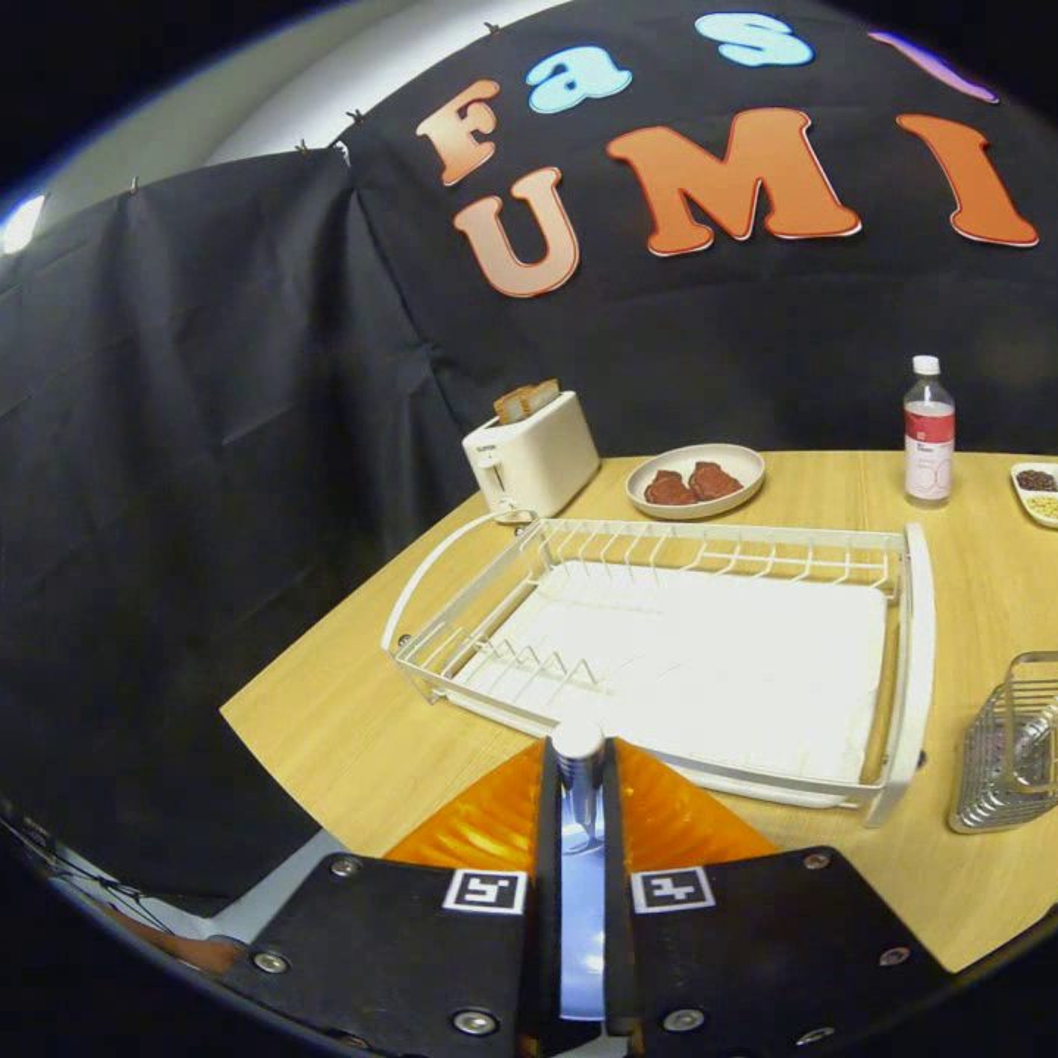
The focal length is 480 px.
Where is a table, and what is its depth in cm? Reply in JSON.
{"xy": [328, 720], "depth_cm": 43.1}
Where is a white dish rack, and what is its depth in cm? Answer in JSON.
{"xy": [913, 647], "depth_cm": 18.5}
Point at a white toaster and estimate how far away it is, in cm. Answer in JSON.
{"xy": [531, 453], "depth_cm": 63.4}
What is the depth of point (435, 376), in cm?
102.8
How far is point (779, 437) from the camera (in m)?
0.738
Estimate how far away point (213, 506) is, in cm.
72.2
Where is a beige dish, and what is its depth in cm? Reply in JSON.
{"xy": [748, 466], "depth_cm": 63.7}
